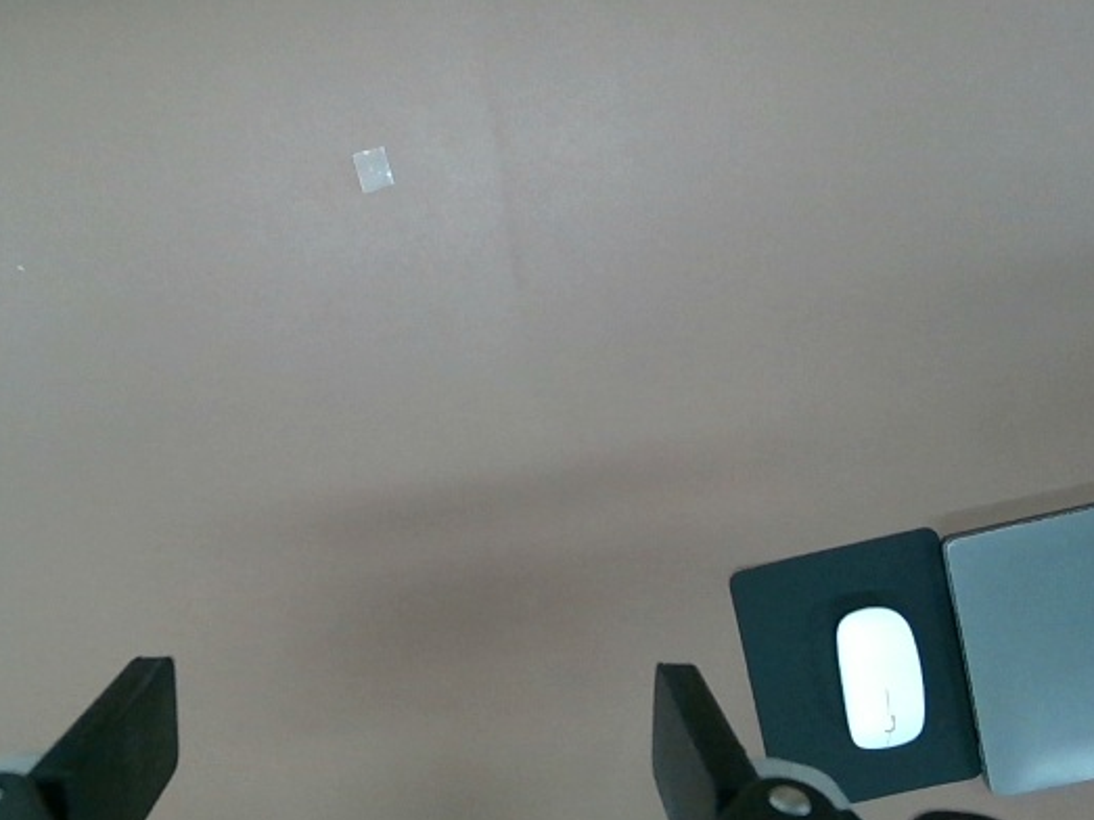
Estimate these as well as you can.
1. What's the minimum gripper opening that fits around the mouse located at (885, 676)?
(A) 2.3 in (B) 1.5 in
A
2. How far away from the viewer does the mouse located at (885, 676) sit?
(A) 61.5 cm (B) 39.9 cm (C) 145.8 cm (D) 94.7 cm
A
